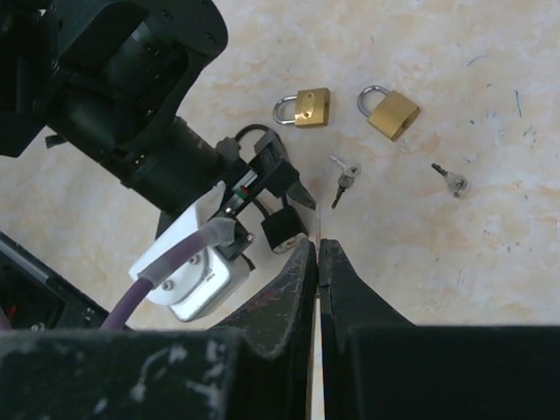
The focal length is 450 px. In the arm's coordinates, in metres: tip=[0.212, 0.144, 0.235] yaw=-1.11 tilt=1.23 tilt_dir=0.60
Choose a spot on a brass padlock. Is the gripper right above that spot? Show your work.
Brass padlock: at (395, 113)
Where the gripper would land: (434, 300)
Offset right in the picture: about -0.019 m
Offset up in the picture: about 0.158 m
Picture right, in the arm's axes = (cos(yaw), sin(yaw)) = (cos(-1.11), sin(-1.11)) = (0.445, -0.896)
Picture up, in the arm's axes = (-sin(yaw), cos(yaw)) = (0.896, 0.445)
Move = offset right * picture right + offset up * picture up = -0.019 * (0.445, -0.896) + 0.158 * (0.896, 0.445) = (0.133, 0.087) m
Target = tip + move = (0.212, 0.144) + (0.133, 0.087) = (0.345, 0.231) m
Length of the move = sqrt(0.133^2 + 0.087^2) = 0.159 m
Lined up (within 0.02 m)? 0.159 >= 0.02, so no
